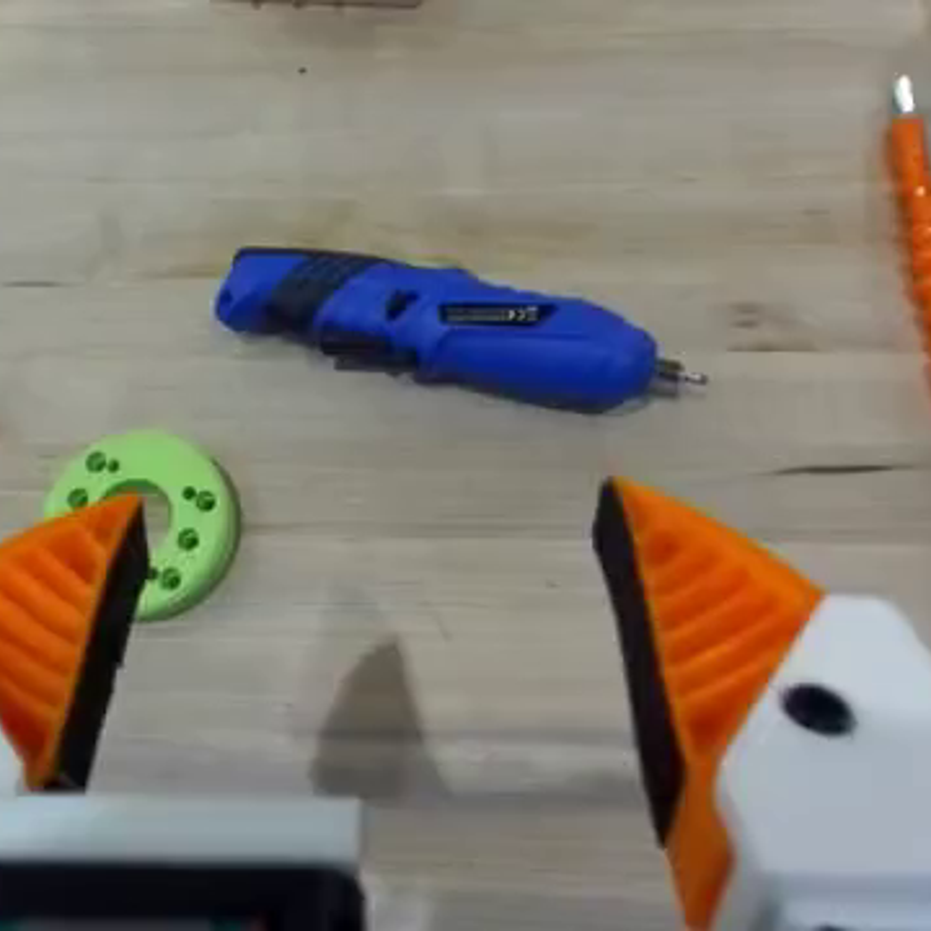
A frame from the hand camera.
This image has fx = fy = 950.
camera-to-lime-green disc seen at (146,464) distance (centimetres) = 44.0
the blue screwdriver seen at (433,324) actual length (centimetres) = 23.1
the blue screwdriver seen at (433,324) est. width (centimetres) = 4.8
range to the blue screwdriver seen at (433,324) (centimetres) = 42.4
